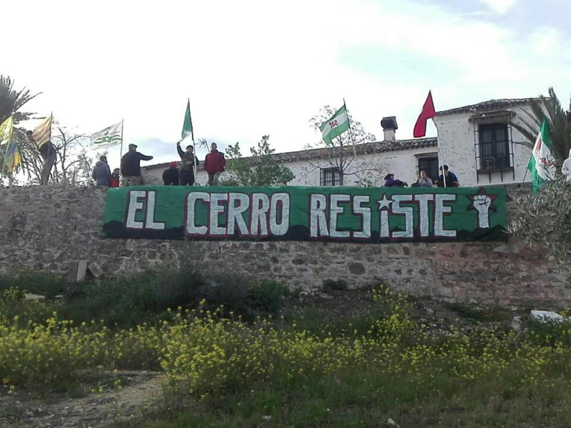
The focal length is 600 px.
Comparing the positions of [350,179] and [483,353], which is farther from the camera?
[350,179]

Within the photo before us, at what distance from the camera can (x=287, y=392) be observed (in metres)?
6.41

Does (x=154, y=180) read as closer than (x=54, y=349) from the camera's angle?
No

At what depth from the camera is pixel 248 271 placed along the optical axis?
11938mm

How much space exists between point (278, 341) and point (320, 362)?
661 millimetres

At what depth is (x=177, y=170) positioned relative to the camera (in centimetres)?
1420

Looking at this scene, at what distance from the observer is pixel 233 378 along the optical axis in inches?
250

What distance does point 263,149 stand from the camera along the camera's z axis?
59.1 ft

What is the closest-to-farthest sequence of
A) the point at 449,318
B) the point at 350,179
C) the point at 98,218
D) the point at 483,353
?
the point at 483,353 → the point at 449,318 → the point at 98,218 → the point at 350,179

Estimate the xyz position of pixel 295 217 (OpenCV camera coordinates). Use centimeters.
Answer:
(21, 7, 1216)

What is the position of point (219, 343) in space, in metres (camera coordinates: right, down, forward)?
(-0.78, 1.53, 7.11)

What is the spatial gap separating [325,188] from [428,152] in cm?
1027

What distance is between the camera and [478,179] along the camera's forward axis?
21141 mm

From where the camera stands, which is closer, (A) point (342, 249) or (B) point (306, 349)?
(B) point (306, 349)

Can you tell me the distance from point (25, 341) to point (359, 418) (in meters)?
4.08

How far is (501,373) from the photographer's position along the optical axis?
721cm

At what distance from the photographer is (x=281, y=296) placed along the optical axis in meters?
10.9

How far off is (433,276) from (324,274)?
2099mm

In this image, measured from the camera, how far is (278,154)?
2344 centimetres

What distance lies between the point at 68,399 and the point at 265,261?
5.98m

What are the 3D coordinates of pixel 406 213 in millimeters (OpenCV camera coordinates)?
(2423, -14, 12047)

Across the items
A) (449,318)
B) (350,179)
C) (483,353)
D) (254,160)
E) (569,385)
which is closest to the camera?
(569,385)

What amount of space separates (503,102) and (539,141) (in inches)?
410
